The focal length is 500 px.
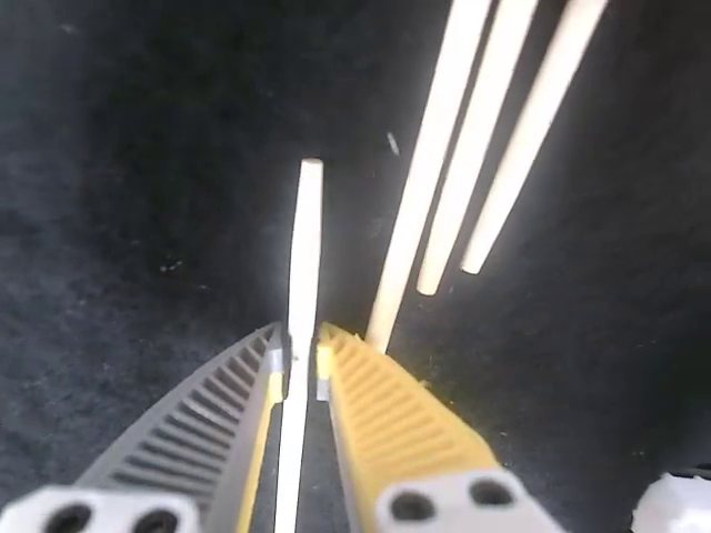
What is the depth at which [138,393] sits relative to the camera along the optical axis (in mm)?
125

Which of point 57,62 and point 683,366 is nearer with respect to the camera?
point 57,62

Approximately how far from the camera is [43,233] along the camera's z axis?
0.102m

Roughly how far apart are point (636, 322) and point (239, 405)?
0.101 metres

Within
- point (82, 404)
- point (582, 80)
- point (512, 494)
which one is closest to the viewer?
point (512, 494)

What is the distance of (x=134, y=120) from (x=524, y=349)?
10.5 centimetres

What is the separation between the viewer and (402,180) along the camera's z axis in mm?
104

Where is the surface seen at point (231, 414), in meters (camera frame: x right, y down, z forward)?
(-0.021, 0.029, 0.096)

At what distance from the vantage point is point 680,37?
96mm

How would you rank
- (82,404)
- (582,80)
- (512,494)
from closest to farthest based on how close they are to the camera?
1. (512,494)
2. (582,80)
3. (82,404)

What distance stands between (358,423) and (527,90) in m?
0.072

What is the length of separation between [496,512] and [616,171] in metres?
0.075

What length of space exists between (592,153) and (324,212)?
2.25 inches

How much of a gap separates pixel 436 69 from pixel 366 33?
0.015 meters

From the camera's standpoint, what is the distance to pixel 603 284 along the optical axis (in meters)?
0.123

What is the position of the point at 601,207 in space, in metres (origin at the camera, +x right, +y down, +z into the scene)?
(0.057, -0.012, 0.112)

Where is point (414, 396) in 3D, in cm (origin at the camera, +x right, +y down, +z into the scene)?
(1.4, 2.7, 10.1)

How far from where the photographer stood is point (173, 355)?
12.0 centimetres

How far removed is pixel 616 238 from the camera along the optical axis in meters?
0.117

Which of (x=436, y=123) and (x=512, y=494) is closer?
(x=512, y=494)

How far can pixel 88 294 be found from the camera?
0.110m

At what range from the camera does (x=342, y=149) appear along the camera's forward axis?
100 mm

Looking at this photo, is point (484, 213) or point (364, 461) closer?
point (364, 461)
